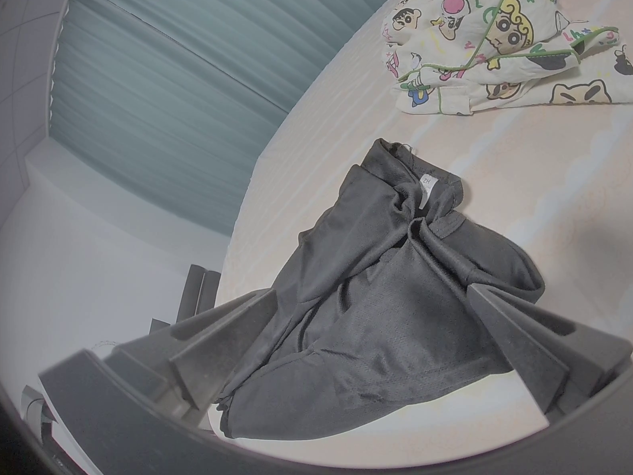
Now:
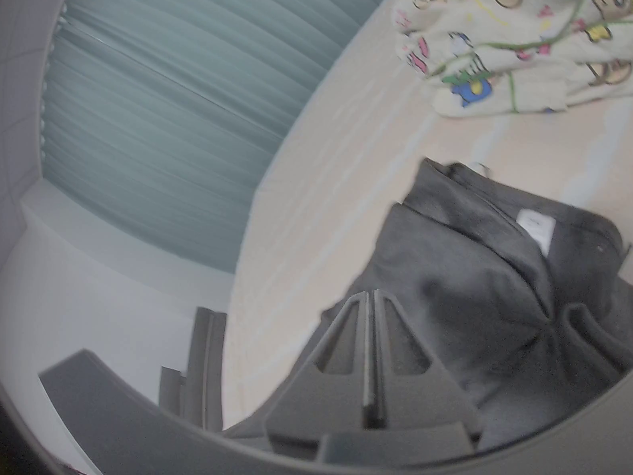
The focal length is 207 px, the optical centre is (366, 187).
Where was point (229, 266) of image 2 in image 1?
[227, 229]
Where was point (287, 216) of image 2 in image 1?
[286, 179]
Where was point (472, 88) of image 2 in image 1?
[418, 94]
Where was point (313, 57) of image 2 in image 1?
[324, 36]
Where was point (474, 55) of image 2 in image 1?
[419, 72]
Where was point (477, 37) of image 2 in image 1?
[424, 59]
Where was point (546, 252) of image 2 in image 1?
[427, 197]
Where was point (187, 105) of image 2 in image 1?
[200, 72]
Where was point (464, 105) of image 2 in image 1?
[413, 105]
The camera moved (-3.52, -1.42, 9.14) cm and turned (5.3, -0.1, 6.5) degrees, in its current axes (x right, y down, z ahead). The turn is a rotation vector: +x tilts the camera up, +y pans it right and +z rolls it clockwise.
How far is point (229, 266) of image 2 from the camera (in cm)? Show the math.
Match in image 1: (227, 229)
Lens distortion: too large to triangulate
Estimated depth ≈ 196.0 cm
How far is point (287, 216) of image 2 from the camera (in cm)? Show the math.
Match in image 1: (286, 179)
Lens distortion: small
Corrected for the turn = (286, 179) rotated by (-5.3, 0.1, -6.5) degrees = (287, 207)
Disparity in y = 207 - 216 = -9 px, too small to triangulate
Estimated depth ≈ 45.3 cm
